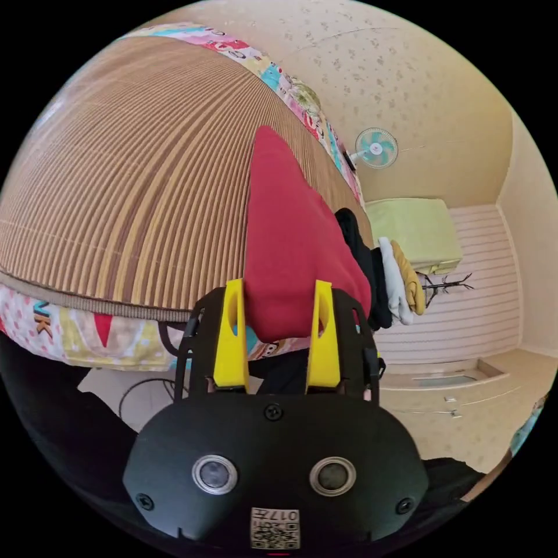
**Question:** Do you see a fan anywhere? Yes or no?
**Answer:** Yes.

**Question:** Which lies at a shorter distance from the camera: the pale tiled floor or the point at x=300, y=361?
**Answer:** Pale tiled floor not found.

